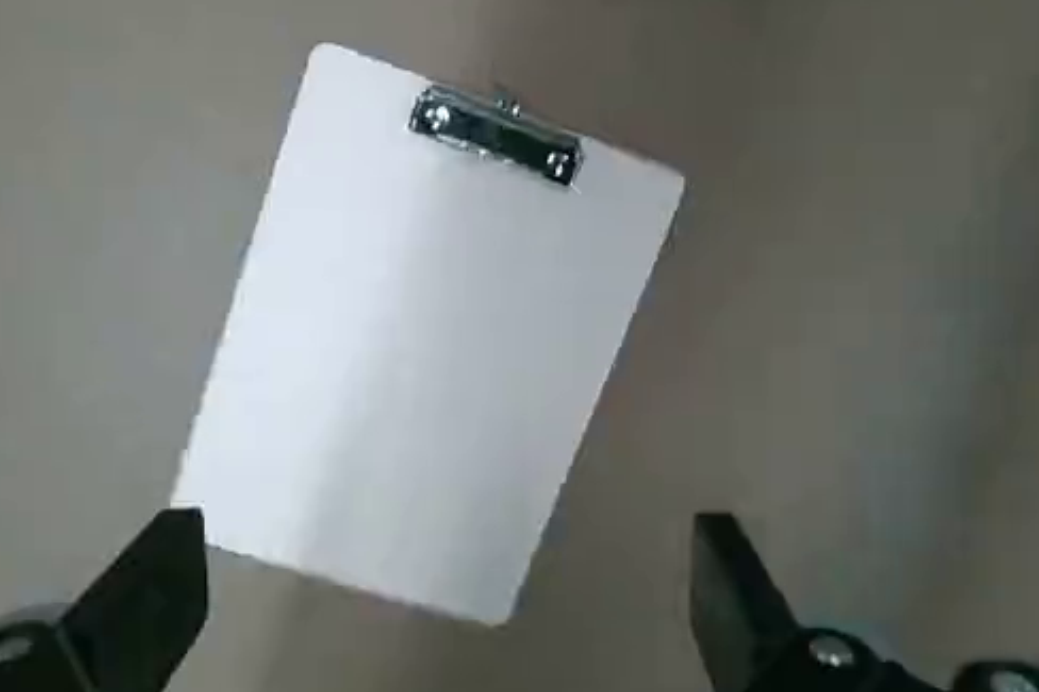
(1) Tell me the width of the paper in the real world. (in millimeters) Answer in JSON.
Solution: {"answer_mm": 221}
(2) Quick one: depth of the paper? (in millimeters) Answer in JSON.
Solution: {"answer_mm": 488}
